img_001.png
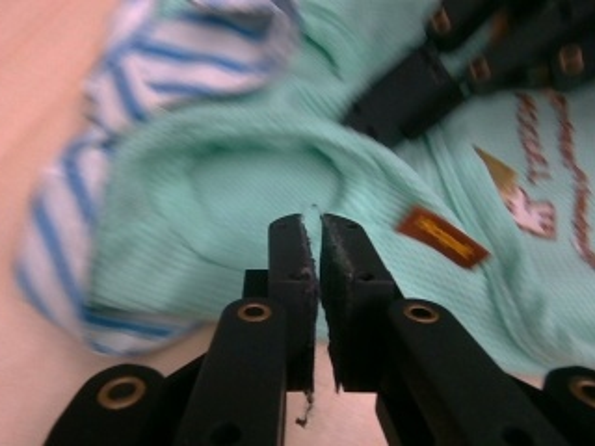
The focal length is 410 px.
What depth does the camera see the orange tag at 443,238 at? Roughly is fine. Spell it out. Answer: fourteen centimetres
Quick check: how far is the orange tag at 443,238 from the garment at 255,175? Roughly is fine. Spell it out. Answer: seven centimetres
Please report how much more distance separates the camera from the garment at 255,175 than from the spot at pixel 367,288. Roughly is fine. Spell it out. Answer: six centimetres
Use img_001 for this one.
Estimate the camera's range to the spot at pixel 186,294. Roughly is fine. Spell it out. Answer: eleven centimetres
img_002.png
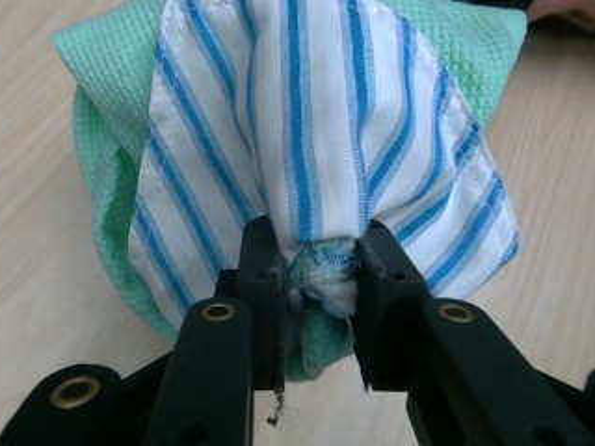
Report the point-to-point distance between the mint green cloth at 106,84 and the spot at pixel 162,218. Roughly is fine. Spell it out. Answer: four centimetres
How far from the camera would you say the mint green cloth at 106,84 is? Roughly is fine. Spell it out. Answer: ten centimetres
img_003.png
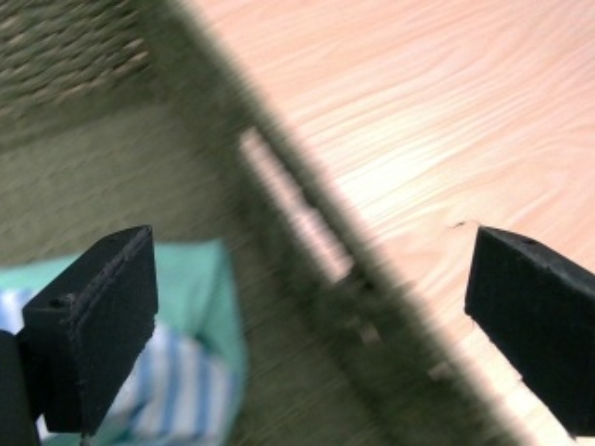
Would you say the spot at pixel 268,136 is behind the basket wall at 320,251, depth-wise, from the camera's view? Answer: no
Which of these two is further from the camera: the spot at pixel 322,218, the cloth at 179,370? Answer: the cloth at 179,370
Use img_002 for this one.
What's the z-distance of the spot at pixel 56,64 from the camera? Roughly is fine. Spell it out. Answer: twenty-one centimetres
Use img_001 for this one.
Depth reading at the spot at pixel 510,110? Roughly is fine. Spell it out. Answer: eighteen centimetres
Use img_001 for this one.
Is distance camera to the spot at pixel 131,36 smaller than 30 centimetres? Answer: yes
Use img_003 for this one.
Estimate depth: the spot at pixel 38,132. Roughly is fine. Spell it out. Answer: twenty-seven centimetres
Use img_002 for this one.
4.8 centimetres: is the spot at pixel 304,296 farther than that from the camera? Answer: yes
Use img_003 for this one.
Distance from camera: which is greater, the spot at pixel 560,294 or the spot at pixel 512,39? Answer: the spot at pixel 512,39
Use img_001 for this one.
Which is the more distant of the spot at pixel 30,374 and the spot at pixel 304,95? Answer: the spot at pixel 304,95
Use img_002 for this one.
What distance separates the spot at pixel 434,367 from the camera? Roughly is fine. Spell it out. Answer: seven centimetres
